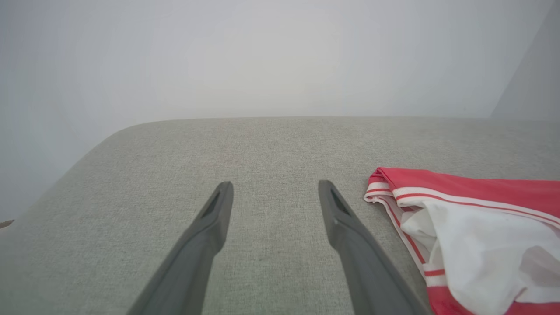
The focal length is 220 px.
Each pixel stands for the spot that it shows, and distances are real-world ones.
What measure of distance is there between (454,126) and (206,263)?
467 millimetres

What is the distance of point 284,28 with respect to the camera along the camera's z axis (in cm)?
50.0

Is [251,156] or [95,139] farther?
[95,139]

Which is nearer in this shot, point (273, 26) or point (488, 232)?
point (488, 232)

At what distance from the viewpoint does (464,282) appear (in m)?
0.139

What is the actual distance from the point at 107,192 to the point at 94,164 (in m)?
0.099

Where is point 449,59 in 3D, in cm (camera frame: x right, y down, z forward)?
(45.3, -24.4, 55.4)

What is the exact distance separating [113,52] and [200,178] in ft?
1.564

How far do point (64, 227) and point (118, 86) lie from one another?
1.506 ft

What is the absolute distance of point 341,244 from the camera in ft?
0.249

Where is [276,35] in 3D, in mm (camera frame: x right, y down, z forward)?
(-7, -275, 509)

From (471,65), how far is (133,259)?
82.7 cm

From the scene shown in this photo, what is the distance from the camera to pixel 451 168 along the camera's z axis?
271mm

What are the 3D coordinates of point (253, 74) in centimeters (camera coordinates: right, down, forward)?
(-6.8, -19.8, 55.5)

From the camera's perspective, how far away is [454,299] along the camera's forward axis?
13.9cm

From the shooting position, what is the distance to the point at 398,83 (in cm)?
58.5

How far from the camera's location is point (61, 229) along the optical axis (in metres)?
0.217

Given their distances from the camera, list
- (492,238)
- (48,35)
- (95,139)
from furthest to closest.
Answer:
(95,139), (48,35), (492,238)

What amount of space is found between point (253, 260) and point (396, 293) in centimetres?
15.1

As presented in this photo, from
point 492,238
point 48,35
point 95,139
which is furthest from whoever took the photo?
point 95,139

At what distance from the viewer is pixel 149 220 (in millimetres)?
221

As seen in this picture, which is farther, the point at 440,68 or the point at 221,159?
the point at 440,68

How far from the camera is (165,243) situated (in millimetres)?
199
